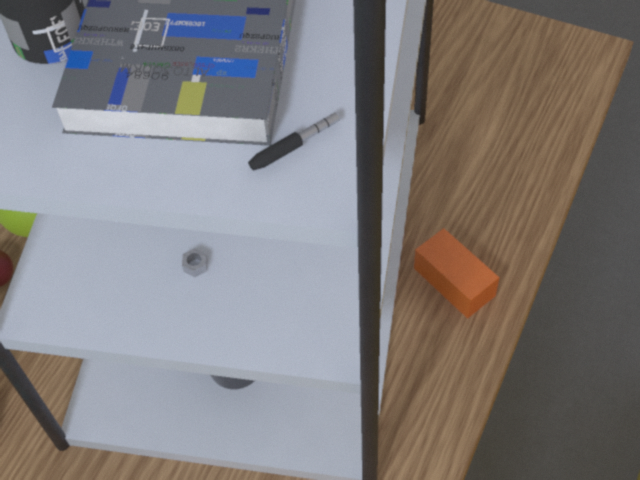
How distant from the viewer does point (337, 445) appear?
93.7 cm

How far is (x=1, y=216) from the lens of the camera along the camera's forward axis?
1.06m

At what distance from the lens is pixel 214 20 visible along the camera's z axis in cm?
63.8

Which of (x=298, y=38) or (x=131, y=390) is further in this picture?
(x=131, y=390)

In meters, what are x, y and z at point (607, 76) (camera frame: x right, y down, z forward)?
(0.347, -0.197, 1.198)

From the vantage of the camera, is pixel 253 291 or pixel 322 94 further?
pixel 253 291

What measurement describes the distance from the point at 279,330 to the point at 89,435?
28.6cm

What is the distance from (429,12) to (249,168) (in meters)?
0.48

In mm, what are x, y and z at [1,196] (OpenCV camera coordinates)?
(-194, -26, 603)

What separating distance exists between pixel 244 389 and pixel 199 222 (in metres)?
0.41

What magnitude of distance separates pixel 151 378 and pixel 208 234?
0.735 ft

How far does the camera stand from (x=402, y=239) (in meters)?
1.06

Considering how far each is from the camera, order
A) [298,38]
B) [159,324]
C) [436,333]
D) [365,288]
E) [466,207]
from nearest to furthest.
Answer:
[365,288] < [298,38] < [159,324] < [436,333] < [466,207]

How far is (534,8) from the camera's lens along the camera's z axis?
7.950ft

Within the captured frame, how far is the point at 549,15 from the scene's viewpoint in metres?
2.41

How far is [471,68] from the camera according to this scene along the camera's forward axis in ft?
3.98

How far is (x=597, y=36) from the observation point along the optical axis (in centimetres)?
123.5
